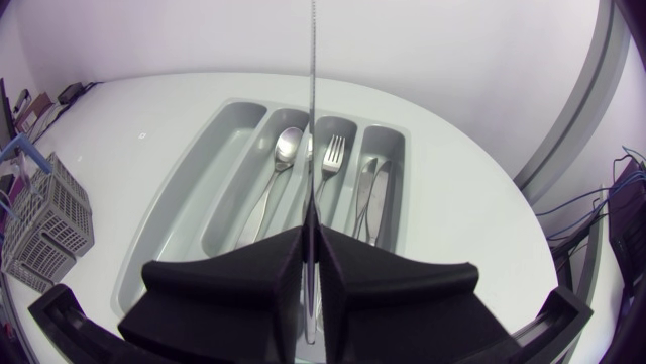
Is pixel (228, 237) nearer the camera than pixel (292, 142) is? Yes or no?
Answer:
yes
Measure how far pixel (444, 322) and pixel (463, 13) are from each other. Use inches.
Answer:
~20.2 in
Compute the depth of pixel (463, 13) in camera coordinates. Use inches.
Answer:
~11.8 in
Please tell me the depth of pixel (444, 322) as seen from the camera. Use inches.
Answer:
~1.3 in
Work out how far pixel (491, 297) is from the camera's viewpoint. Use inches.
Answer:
~7.6 in
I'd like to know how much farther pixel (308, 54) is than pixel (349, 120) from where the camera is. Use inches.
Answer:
~6.8 in
